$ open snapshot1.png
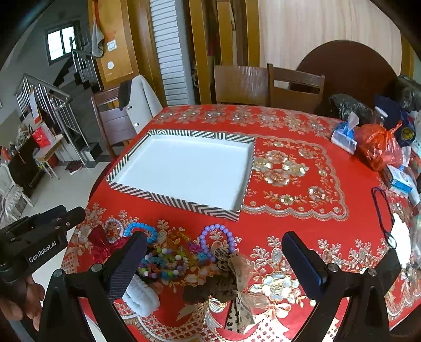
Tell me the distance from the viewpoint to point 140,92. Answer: 768 mm
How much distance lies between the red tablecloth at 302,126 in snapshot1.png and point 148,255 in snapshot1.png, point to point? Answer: 628 mm
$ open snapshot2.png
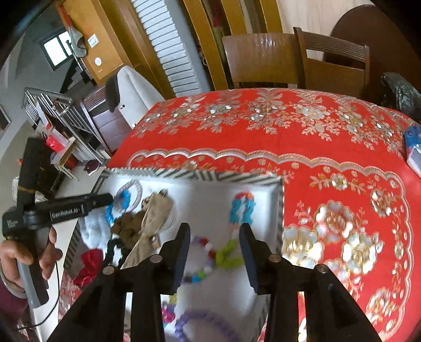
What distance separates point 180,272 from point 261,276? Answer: 46 mm
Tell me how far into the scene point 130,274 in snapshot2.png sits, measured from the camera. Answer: 69 mm
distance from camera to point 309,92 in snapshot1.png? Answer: 831 mm
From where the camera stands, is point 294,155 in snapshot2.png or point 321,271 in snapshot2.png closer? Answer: Point 321,271 in snapshot2.png
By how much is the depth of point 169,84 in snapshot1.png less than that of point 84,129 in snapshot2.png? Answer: 559 mm
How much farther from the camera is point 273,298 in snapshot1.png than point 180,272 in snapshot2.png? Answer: 113 mm
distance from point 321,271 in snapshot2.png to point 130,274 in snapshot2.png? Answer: 100 mm
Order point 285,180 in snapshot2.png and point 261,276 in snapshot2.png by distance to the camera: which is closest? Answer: Point 261,276 in snapshot2.png
